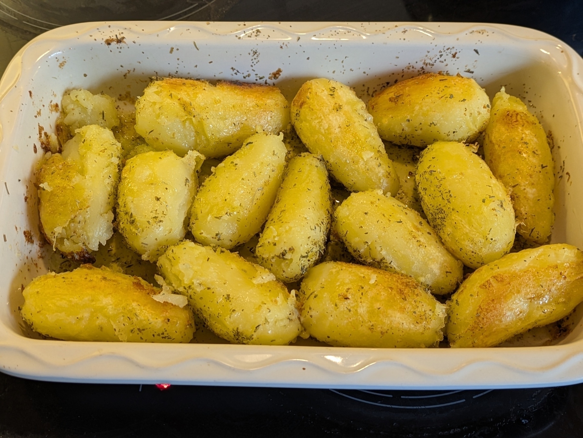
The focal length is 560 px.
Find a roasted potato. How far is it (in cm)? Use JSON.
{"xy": [103, 308], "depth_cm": 26.9}
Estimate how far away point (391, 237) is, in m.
0.288
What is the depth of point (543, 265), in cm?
27.7
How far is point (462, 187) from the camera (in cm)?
29.2
